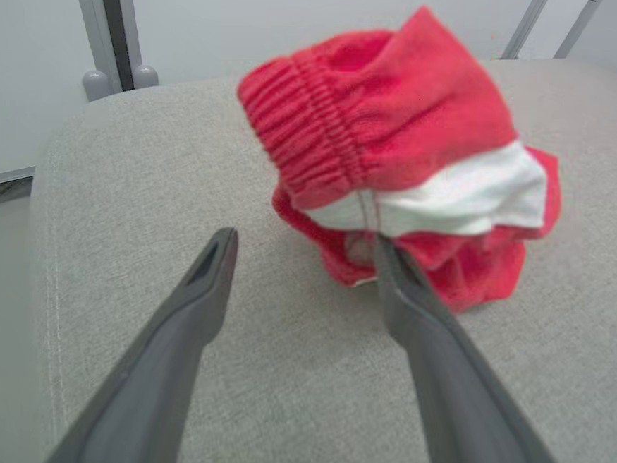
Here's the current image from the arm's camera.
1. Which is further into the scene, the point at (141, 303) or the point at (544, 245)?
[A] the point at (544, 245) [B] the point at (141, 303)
A
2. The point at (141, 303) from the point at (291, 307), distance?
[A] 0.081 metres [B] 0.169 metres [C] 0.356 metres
A
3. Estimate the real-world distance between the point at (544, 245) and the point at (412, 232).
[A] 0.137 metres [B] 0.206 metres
B
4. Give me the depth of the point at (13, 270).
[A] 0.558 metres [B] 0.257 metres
A
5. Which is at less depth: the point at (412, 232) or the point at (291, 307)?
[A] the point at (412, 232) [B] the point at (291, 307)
A
